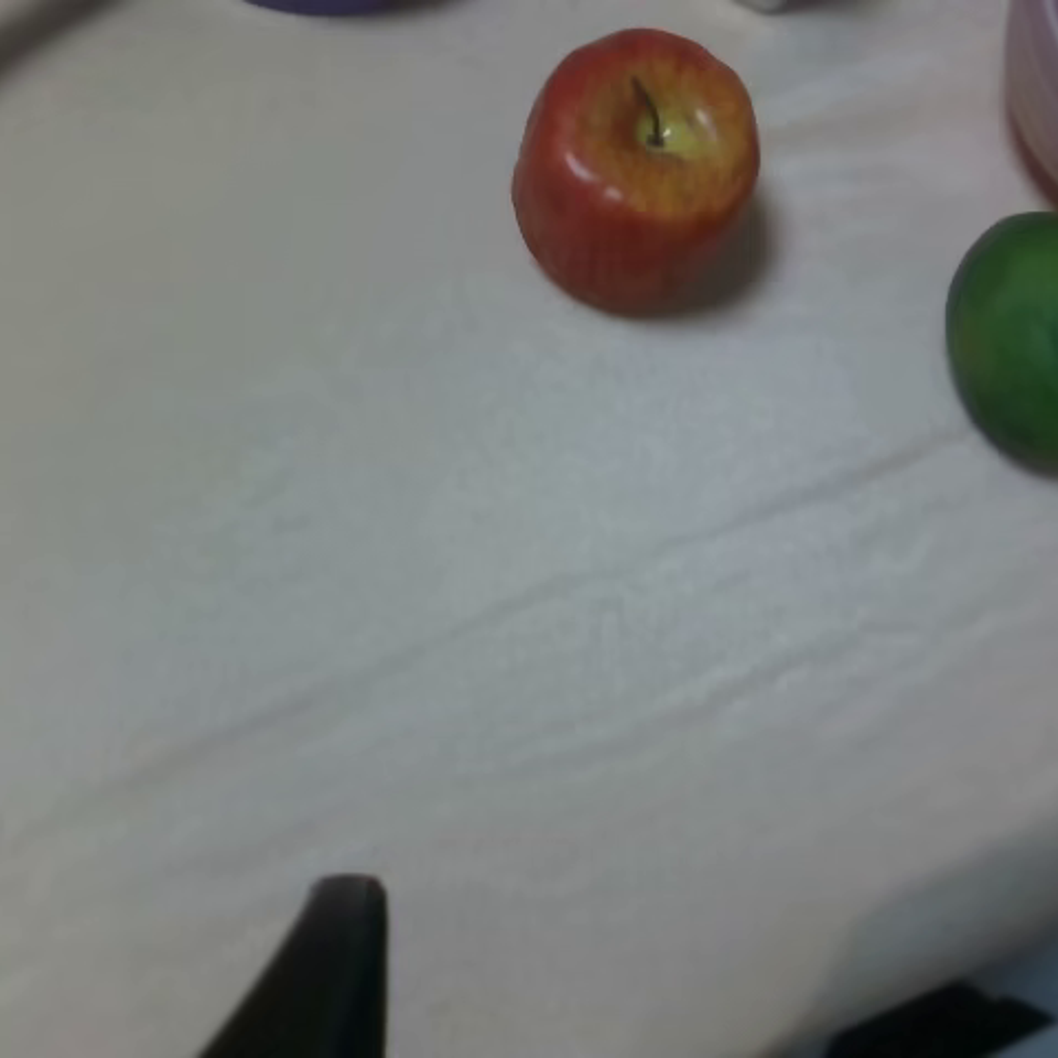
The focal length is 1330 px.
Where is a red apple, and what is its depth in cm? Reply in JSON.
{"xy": [635, 166], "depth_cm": 38.4}
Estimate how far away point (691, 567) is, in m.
0.41
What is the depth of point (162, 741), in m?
0.39
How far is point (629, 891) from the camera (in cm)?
38.8
